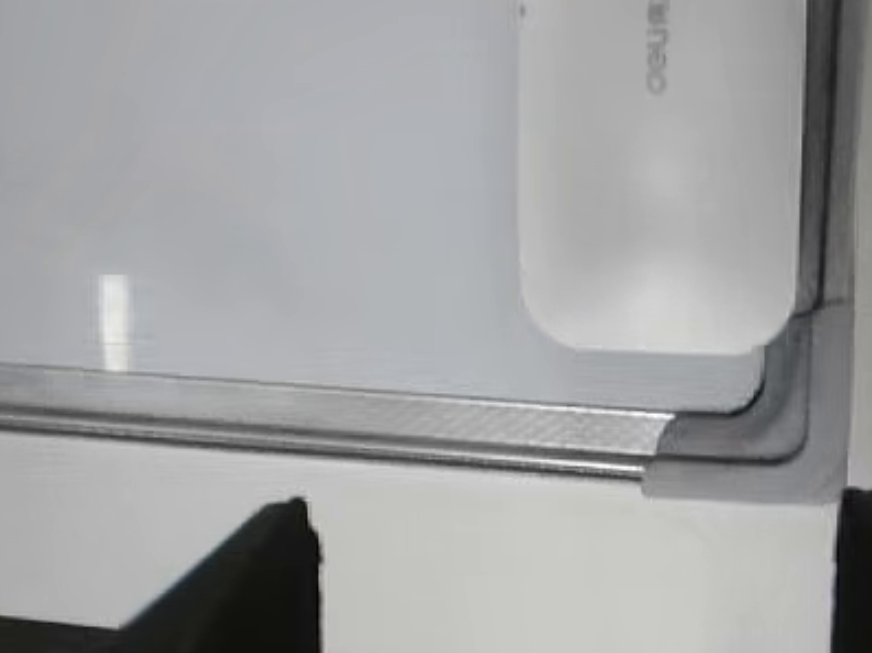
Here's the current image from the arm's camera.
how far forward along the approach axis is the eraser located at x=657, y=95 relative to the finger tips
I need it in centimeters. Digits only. 13.0
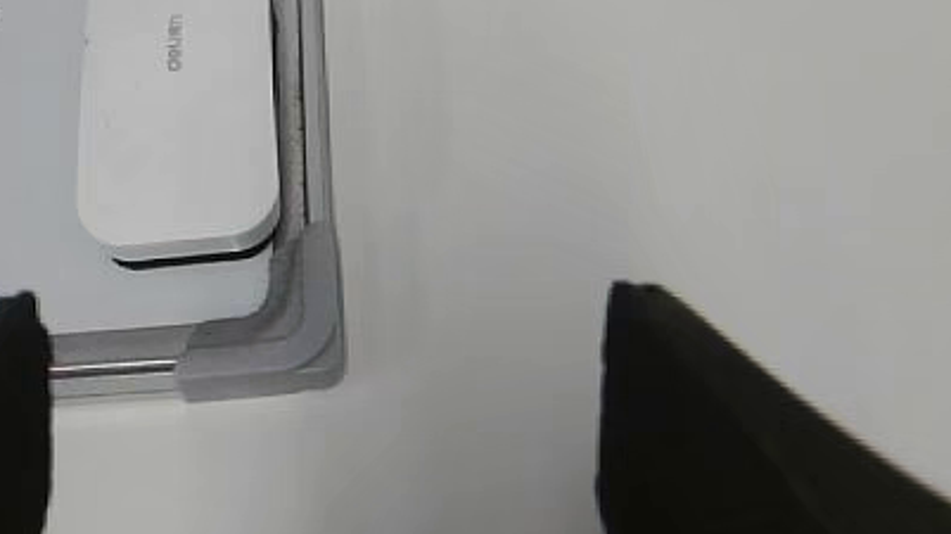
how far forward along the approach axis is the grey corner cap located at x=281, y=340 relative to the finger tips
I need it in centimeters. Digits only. 18.3
